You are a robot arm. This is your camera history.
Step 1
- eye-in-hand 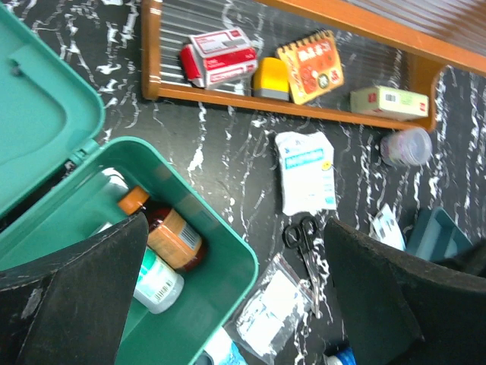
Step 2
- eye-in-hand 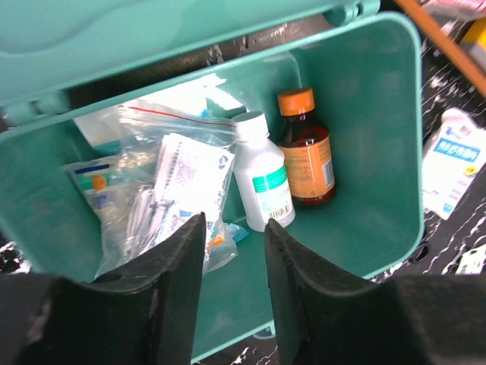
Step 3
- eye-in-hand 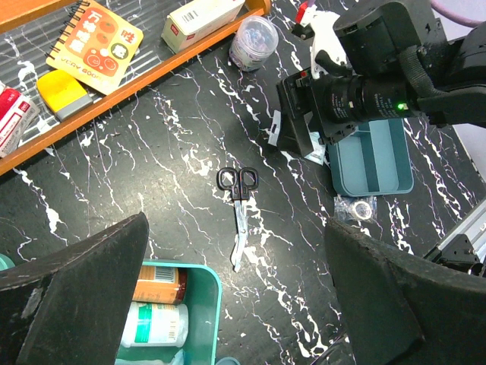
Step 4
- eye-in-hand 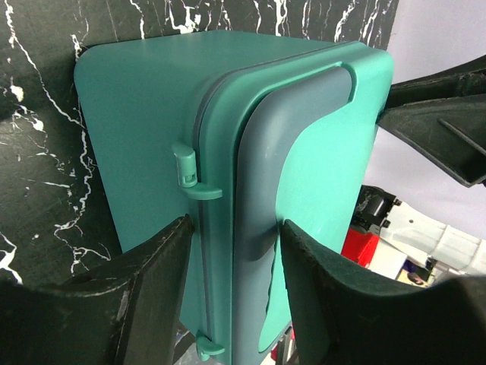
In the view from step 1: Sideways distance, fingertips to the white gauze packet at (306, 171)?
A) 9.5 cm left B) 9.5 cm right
B
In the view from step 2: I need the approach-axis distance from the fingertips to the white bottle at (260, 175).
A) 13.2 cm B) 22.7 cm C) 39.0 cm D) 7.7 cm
D
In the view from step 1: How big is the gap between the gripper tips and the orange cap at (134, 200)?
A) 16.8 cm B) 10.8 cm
A
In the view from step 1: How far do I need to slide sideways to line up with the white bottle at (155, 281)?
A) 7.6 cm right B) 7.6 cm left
B
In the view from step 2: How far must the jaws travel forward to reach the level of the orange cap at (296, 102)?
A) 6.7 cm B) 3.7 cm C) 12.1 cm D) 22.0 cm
C
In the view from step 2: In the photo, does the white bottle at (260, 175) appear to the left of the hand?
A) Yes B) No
B
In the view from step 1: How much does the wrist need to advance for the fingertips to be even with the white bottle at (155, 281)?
3.0 cm.
